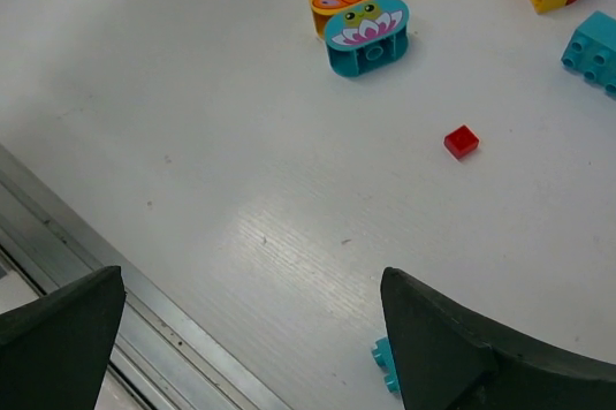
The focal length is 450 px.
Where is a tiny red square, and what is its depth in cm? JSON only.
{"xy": [461, 143], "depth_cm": 30.3}
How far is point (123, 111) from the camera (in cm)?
40.6
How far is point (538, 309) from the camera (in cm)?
26.6
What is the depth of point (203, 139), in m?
0.372
